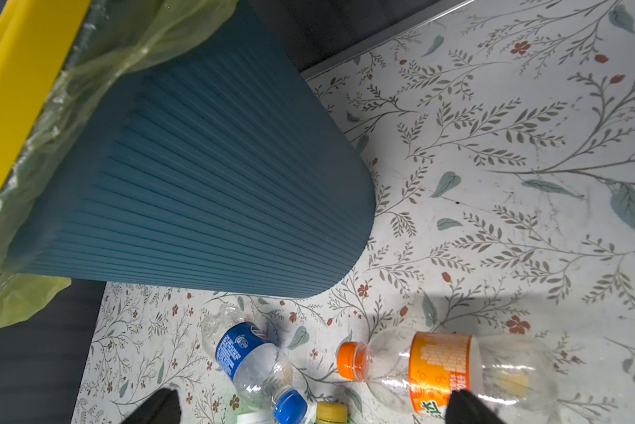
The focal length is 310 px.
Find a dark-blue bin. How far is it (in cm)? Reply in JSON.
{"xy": [210, 186], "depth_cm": 17.4}
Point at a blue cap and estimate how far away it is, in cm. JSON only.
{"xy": [290, 409], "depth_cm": 29.7}
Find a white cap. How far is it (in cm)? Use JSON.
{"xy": [257, 421], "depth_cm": 32.2}
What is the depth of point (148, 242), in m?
0.174
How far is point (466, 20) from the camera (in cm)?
34.6
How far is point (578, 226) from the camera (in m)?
0.241
